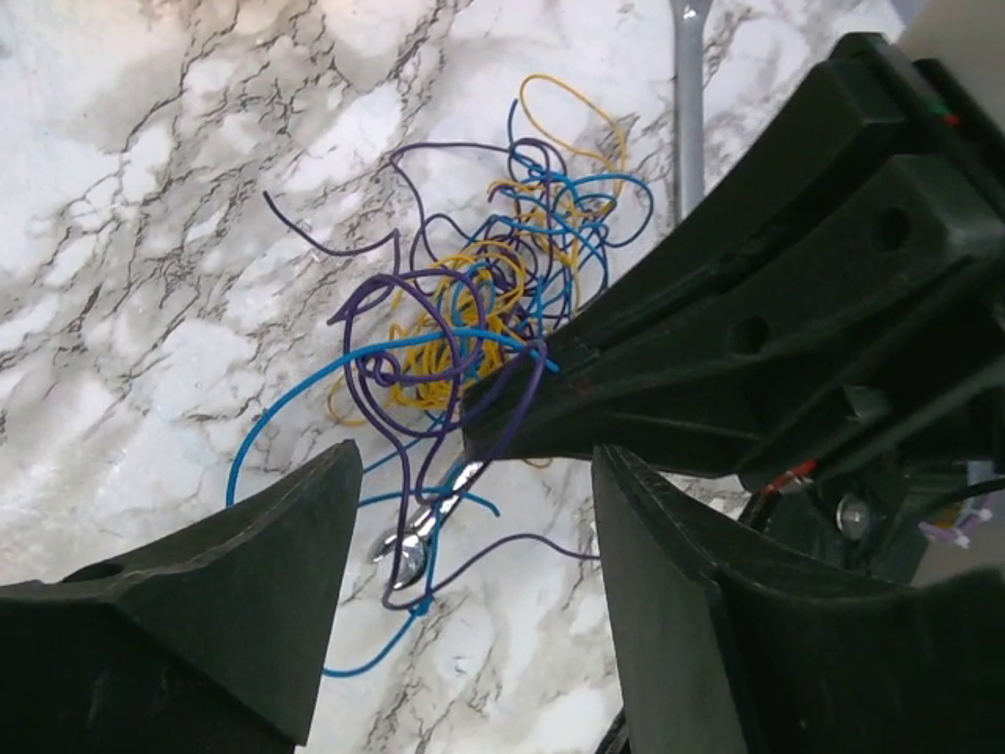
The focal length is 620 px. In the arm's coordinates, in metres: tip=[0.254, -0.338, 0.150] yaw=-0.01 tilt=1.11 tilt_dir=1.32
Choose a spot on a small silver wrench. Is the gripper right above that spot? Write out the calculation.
Small silver wrench: at (688, 27)
Going straight down, the gripper lands at: (360, 475)
Error right in the picture ≈ 0.185 m
Error up in the picture ≈ 0.275 m
Picture right, in the arm's axes = (cos(yaw), sin(yaw)) = (cos(-0.01), sin(-0.01)) = (1.000, -0.010)
Picture up, in the arm's axes = (-sin(yaw), cos(yaw)) = (0.010, 1.000)
Move = error right * picture right + error up * picture up = 0.185 * (1.000, -0.010) + 0.275 * (0.010, 1.000) = (0.188, 0.273) m
Target = tip + move = (0.254, -0.338) + (0.188, 0.273) = (0.442, -0.065) m
Distance to move = sqrt(0.188^2 + 0.273^2) = 0.331 m
Lined up (within 0.02 m)? 0.331 >= 0.02, so no
